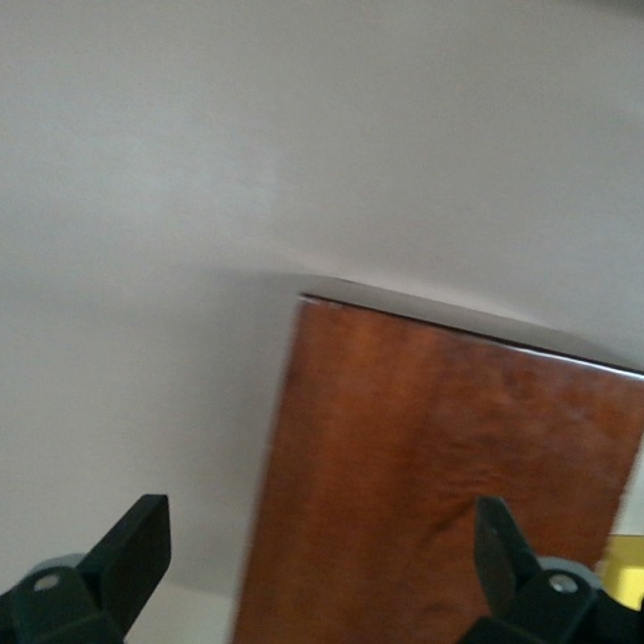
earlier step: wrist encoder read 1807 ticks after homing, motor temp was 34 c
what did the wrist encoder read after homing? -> 1807 ticks
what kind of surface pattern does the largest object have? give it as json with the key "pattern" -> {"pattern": "wood grain"}
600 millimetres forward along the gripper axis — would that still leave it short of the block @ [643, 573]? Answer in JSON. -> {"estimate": false}
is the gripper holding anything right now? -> no, the jaws are open and don't seem to be gripping anything.
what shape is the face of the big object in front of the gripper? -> flat and four-sided, like a rectangle
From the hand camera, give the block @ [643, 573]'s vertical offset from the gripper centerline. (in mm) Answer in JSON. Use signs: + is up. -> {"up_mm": -160}
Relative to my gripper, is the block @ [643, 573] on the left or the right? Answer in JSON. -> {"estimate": "right"}
